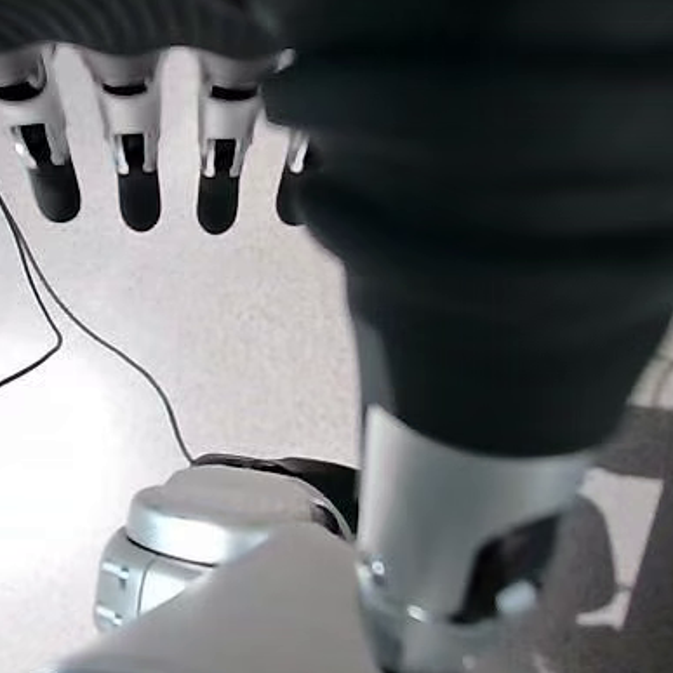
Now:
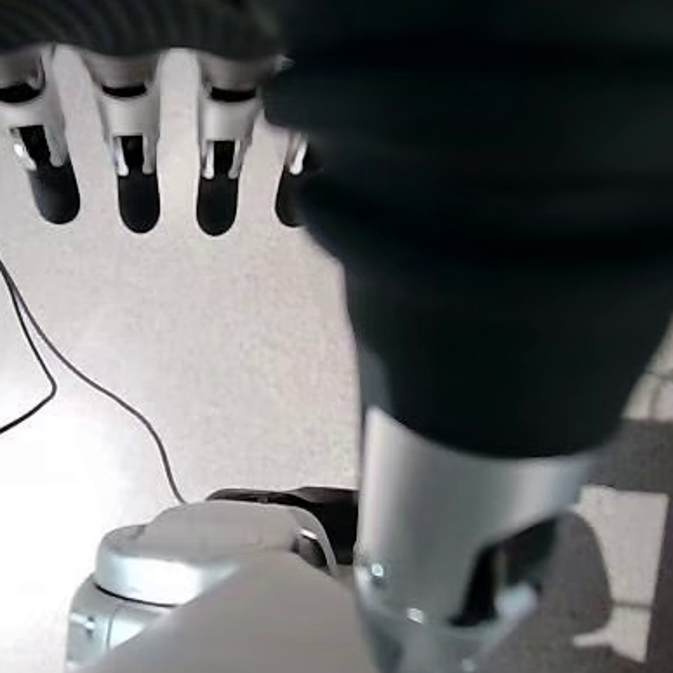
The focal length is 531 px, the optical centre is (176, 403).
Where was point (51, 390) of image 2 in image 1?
[57, 342]
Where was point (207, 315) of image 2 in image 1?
[209, 283]
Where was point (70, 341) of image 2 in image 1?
[72, 299]
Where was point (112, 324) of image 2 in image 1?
[114, 285]
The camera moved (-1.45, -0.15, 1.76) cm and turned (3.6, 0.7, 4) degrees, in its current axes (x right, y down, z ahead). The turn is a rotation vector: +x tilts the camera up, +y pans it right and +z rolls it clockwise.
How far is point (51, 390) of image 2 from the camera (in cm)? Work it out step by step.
Match in image 1: (57, 342)
Lens distortion: small
Corrected for the turn = (57, 342) rotated by (-3.6, -0.7, -4) degrees = (48, 384)
Parallax in y = 384 − 390 = -6 px, too small to triangulate
Estimated depth ≈ 60.8 cm
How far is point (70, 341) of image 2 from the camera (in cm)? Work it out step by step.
Match in image 1: (72, 299)
Lens distortion: small
Corrected for the turn = (72, 299) rotated by (-3.6, -0.7, -4) degrees = (61, 341)
Parallax in x = 61 − 70 = -9 px, too small to triangulate
Estimated depth ≈ 62.9 cm
